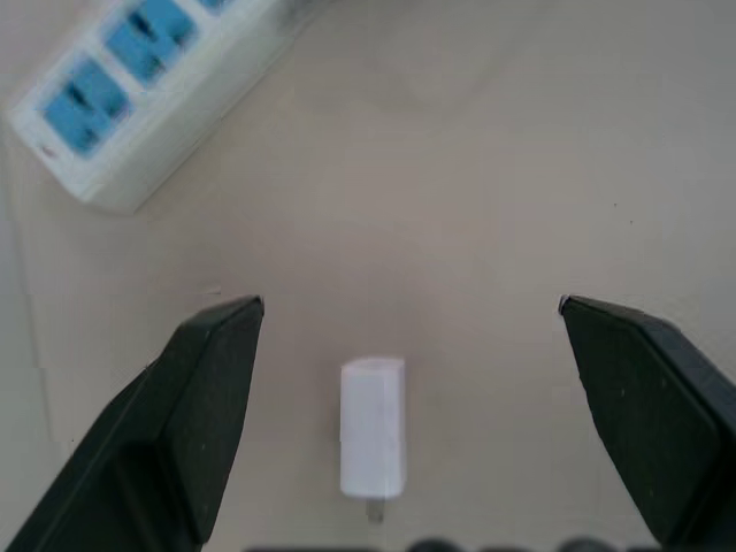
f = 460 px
**Question:** What depth does the camera see the spot at pixel (114, 48) at?
A: 18.7 cm
B: 9.1 cm
**Answer:** A: 18.7 cm

**Question:** Check which of the spot at pixel (192, 158) and the spot at pixel (183, 58) is farther from the camera.
A: the spot at pixel (183, 58)
B: the spot at pixel (192, 158)
**Answer:** B: the spot at pixel (192, 158)

**Question:** Please give distance of the spot at pixel (388, 110) from the spot at pixel (114, 48).
A: 6.2 cm
B: 11.8 cm
**Answer:** B: 11.8 cm

**Question:** Tell me how far it is between the spot at pixel (488, 116) and the spot at pixel (183, 58).
A: 6.0 cm
B: 12.9 cm
**Answer:** B: 12.9 cm

**Question:** When you look at this picture and think about how far things are from the camera, which would you say is nearer, the spot at pixel (236, 391) or the spot at pixel (388, 110)?
A: the spot at pixel (388, 110)
B: the spot at pixel (236, 391)
**Answer:** B: the spot at pixel (236, 391)

**Question:** Find which of the spot at pixel (191, 345) and the spot at pixel (488, 116) lies farther from the camera.
A: the spot at pixel (191, 345)
B: the spot at pixel (488, 116)
**Answer:** B: the spot at pixel (488, 116)

